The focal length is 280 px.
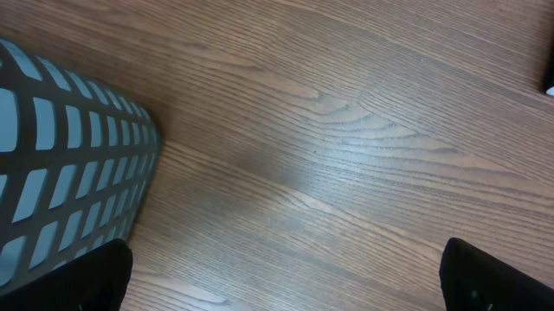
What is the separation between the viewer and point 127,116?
23.5 cm

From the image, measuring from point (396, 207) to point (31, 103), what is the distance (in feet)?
1.157

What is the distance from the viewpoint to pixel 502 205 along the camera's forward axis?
350mm

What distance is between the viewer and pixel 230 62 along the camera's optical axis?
0.338 metres

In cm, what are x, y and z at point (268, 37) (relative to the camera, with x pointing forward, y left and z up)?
(33.7, 1.2, 14.4)

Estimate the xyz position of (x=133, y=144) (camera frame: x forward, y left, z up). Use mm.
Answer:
(242, 125, 10)

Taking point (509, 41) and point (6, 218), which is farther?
point (509, 41)

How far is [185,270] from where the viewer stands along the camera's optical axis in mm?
354

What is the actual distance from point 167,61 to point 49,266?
0.810ft

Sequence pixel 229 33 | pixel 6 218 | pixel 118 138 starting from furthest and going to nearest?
pixel 229 33 → pixel 118 138 → pixel 6 218

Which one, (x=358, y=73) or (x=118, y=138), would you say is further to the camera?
(x=358, y=73)

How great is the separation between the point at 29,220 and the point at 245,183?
0.223 metres

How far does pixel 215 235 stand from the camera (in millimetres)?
351

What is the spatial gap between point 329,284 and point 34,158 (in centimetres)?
32.9

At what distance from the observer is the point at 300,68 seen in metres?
0.339

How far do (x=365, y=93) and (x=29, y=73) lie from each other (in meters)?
0.309

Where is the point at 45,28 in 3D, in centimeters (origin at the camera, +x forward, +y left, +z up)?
(33.5, 28.1, 15.5)

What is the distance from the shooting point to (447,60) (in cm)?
34.0

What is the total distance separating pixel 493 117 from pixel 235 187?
330 millimetres

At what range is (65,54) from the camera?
1.105ft

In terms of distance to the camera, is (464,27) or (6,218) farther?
(464,27)

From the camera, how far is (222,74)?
0.339 m

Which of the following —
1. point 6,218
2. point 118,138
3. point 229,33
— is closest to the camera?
point 6,218
